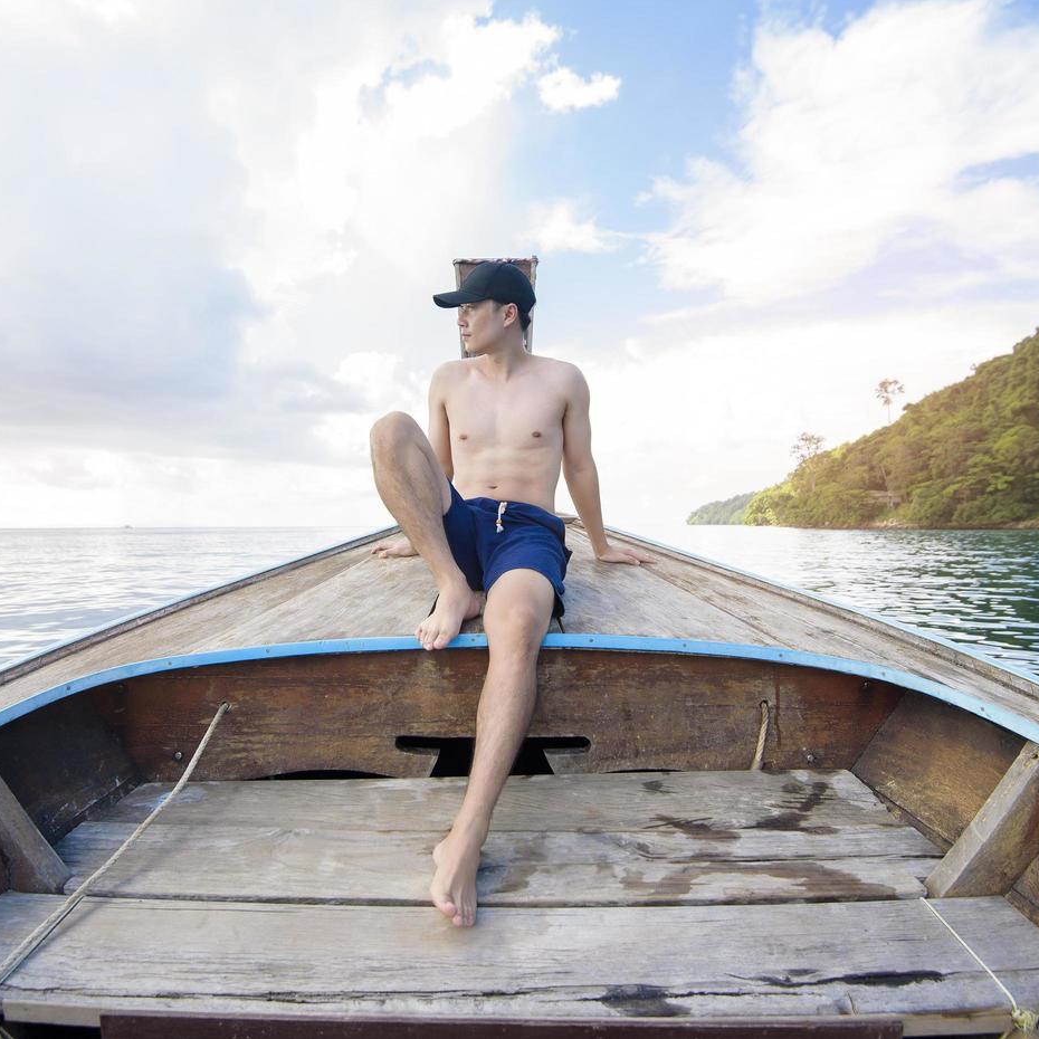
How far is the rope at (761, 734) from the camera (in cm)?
202.3
